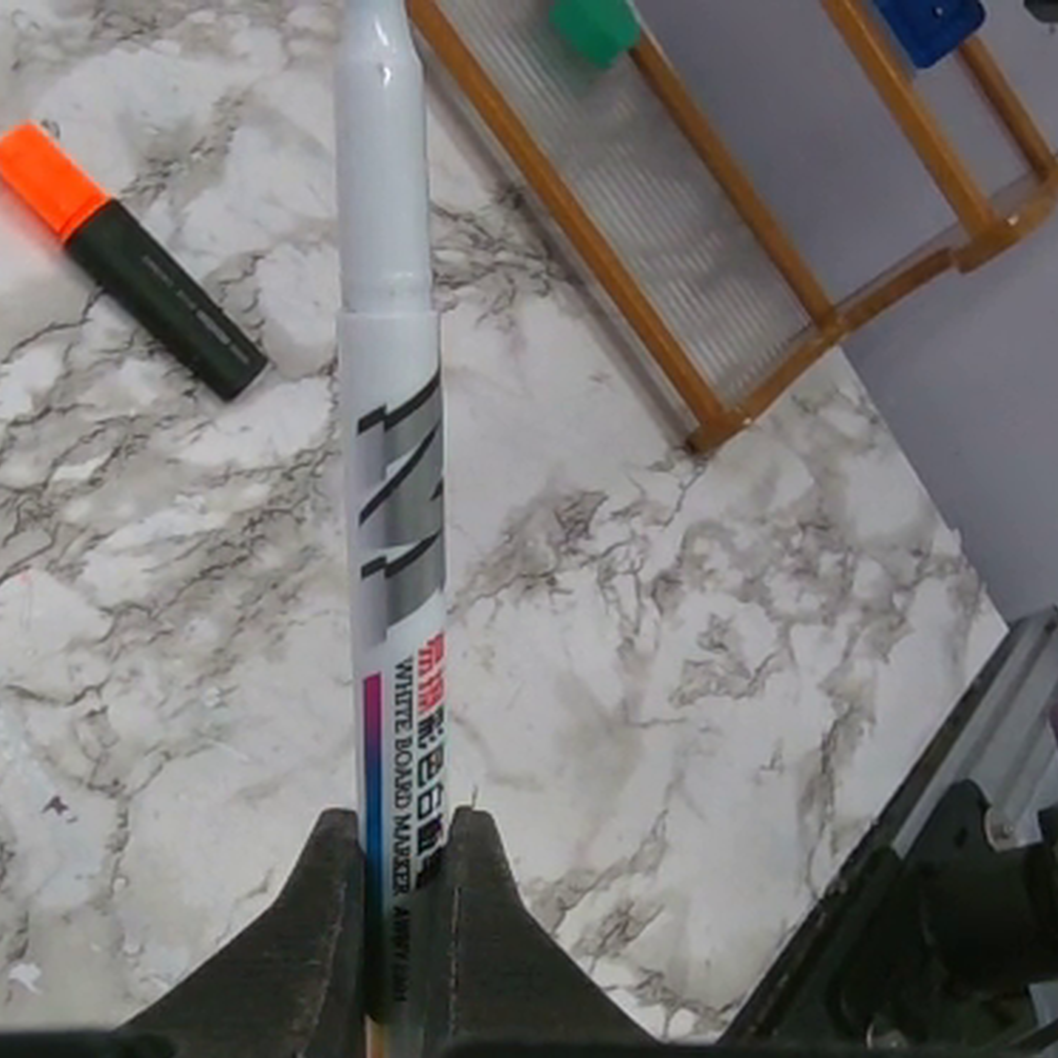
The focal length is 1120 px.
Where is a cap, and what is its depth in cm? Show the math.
Pixel: (32, 163)
Endpoints: (3, 135), (86, 218)
Span in pixels = √((86 - 3)² + (218 - 135)²) = 117 px
Real span ≈ 3.6 cm
Distance from the camera = focal length · real span / span in pixels = 1120 · 3.6 / 117 = 34.5 cm
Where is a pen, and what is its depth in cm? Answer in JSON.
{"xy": [391, 419], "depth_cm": 10.4}
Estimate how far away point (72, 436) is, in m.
0.354
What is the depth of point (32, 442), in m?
0.345
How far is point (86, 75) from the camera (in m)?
0.407
